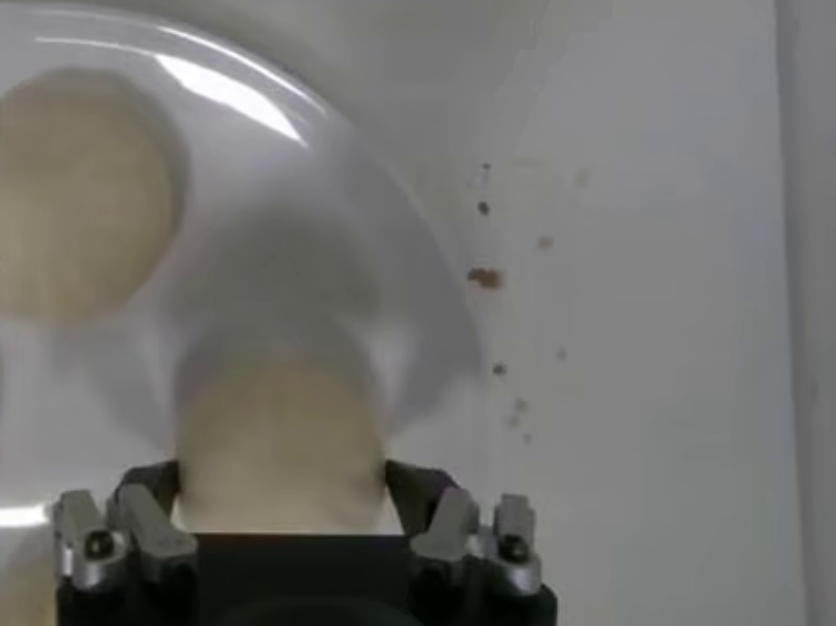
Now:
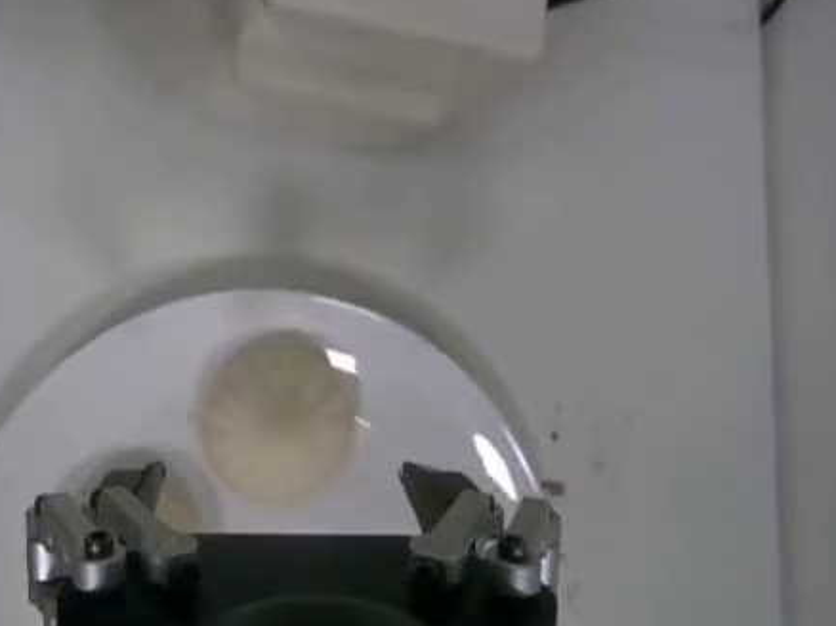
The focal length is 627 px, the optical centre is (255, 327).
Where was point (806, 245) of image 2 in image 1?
out of view
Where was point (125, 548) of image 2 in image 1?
on the gripper
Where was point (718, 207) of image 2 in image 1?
out of view
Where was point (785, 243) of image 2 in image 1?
out of view
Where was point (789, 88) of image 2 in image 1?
out of view
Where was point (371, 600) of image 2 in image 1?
on the gripper
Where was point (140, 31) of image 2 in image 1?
out of view
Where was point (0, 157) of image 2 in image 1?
out of view
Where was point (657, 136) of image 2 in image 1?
out of view
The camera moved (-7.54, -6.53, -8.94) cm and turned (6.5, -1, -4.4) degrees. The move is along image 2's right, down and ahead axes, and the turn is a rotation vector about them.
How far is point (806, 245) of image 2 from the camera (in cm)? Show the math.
Match in image 1: out of view, so can't triangulate
Depth ~ 37.6 cm
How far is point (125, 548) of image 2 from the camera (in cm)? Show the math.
Match in image 1: it moves with the camera, so can't triangulate
Depth ~ 14.9 cm
